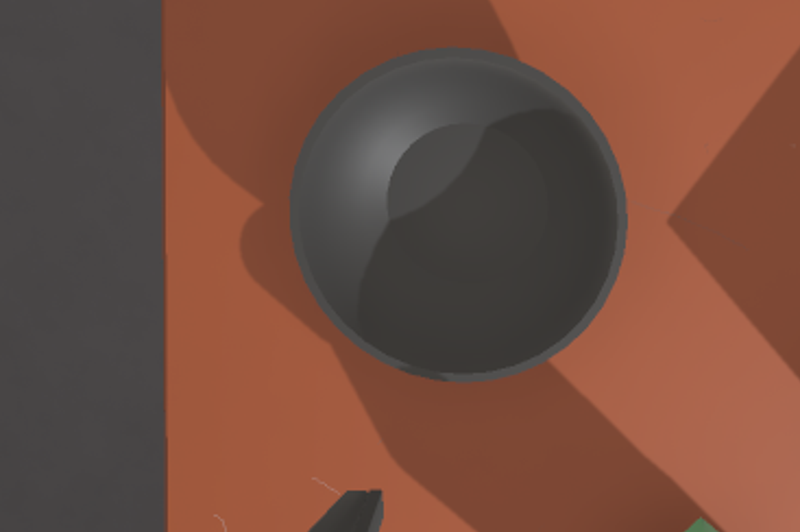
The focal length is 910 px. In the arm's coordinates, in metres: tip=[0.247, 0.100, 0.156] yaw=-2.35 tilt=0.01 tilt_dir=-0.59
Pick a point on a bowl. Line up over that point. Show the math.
Bowl: pixel (458, 214)
Going straight down, the gripper lands at: (614, 267)
Gap right in the image ≈ -0.054 m
Gap up in the image ≈ 0.019 m
Image right, in the arm's axes = (cos(yaw), sin(yaw)) = (cos(-2.35), sin(-2.35)) = (-0.703, -0.711)
Image up, in the arm's axes = (-sin(yaw), cos(yaw)) = (0.711, -0.703)
Move = gap right × image right + gap up × image up = -0.054 × (-0.703, -0.711) + 0.019 × (0.711, -0.703) = (0.051, 0.025) m
Target = tip + move = (0.247, 0.100) + (0.051, 0.025) = (0.298, 0.125) m
Length of the move = √(0.051² + 0.025²) = 0.057 m
Lined up to begin with (within 0.02 m)? 0.057 ≥ 0.02, so no
